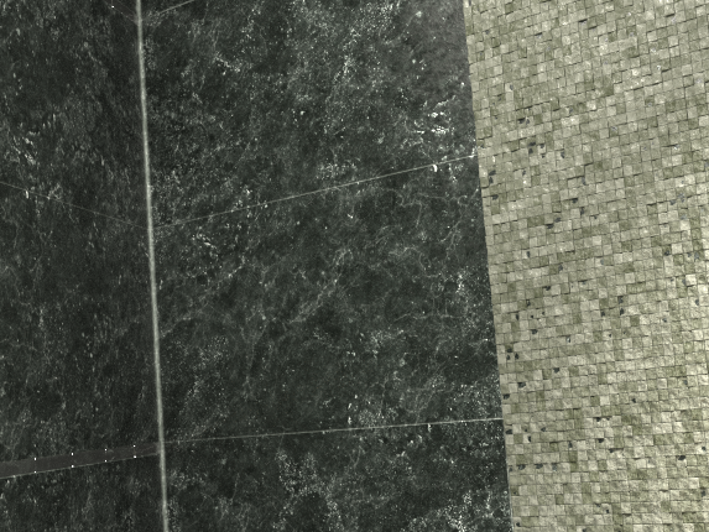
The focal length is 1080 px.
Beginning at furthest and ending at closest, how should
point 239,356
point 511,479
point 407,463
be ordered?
point 239,356
point 407,463
point 511,479

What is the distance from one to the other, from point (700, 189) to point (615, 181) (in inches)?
7.0

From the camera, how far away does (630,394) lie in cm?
199

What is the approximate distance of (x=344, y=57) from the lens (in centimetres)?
250

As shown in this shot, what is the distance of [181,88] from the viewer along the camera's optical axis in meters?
2.86

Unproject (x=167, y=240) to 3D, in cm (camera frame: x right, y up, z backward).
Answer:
(-47, 6, -287)

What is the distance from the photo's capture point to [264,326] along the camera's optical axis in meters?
2.63

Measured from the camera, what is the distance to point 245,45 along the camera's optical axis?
2.72 metres

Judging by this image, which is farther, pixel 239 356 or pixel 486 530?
pixel 239 356

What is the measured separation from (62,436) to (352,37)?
42.3 inches

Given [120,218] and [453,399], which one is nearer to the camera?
[453,399]

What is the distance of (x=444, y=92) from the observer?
2.31 meters

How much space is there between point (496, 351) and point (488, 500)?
304 millimetres

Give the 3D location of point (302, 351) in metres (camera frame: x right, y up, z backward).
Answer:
(-0.12, -0.20, -2.54)

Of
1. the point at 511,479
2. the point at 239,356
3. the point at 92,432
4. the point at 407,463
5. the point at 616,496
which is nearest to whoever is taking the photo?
the point at 616,496

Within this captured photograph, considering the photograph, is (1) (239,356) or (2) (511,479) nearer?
(2) (511,479)

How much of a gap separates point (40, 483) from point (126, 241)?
0.71 meters

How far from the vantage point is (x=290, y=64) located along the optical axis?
8.58ft

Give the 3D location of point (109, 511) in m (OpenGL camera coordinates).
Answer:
(-0.55, -0.56, -2.54)

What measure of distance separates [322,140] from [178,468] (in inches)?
36.0

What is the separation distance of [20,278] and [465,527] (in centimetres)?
103

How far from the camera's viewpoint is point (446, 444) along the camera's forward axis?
226 centimetres

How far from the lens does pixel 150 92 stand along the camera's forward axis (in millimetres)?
2940
